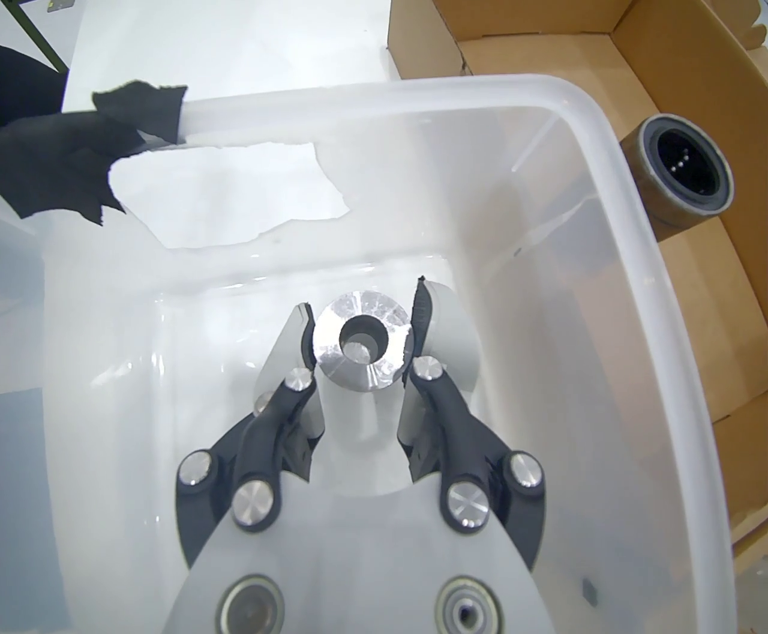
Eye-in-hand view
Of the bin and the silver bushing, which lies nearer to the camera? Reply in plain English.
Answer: Weighing the bin against the silver bushing for camera distance, the nearer is the bin.
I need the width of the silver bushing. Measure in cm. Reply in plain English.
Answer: Edge to edge, the silver bushing spans 3.4 cm.
